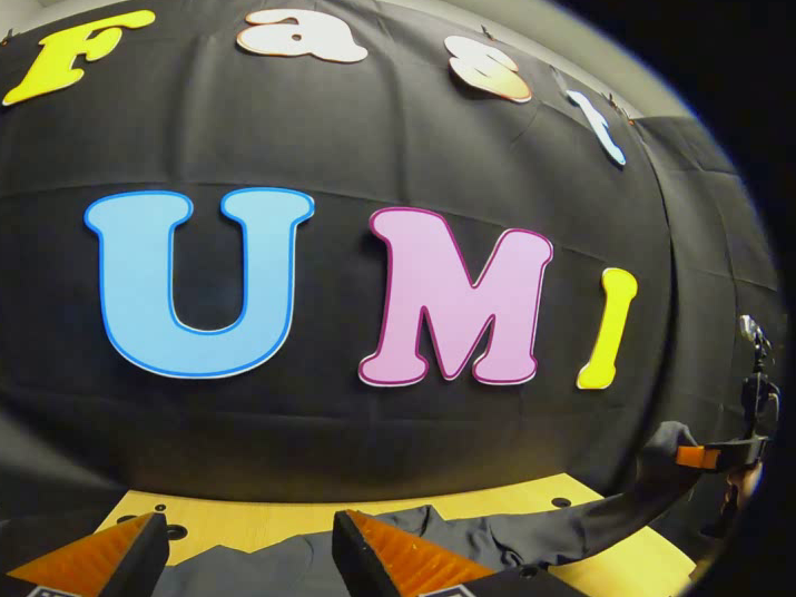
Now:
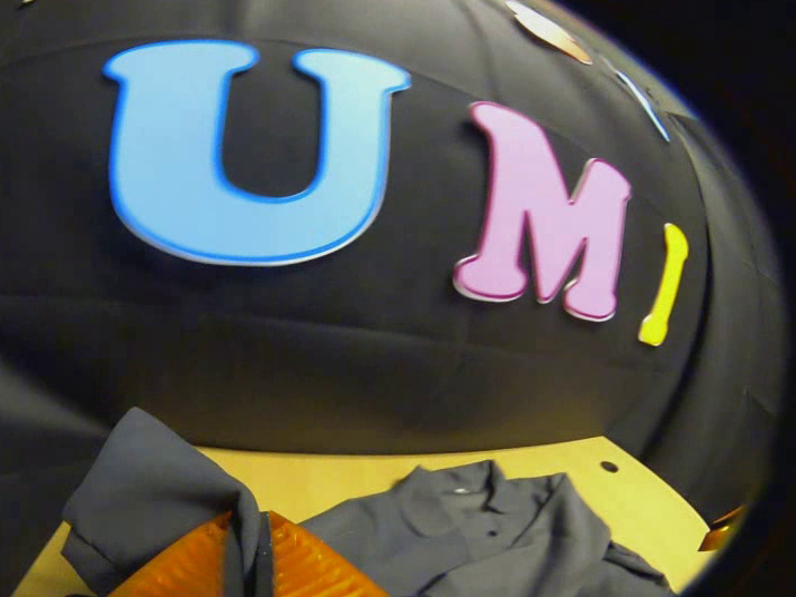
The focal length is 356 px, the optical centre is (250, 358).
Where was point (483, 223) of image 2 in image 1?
[382, 325]
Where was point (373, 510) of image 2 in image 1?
[314, 544]
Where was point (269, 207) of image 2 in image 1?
[209, 338]
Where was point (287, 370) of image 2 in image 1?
[239, 444]
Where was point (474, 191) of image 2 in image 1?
[374, 297]
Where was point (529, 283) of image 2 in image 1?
[431, 366]
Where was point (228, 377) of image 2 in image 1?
[197, 449]
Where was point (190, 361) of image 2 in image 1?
[170, 438]
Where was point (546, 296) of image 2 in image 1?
[451, 374]
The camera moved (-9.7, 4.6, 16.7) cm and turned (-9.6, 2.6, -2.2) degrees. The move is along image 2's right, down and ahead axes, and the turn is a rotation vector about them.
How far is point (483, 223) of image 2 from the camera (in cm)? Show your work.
Match in image 1: (382, 325)
Lens distortion: too large to triangulate
Estimated depth ≈ 32.7 cm
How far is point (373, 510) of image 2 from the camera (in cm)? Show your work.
Match in image 1: (314, 544)
Lens distortion: too large to triangulate
Estimated depth ≈ 41.3 cm
